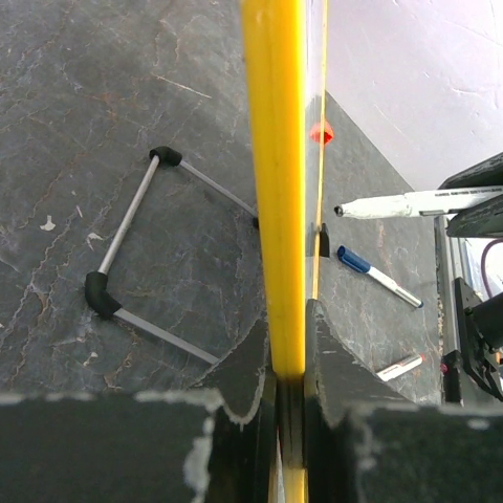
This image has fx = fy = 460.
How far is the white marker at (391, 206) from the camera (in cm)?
18.8
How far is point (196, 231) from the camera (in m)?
0.325
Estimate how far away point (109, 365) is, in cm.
22.2
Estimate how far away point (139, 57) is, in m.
0.394
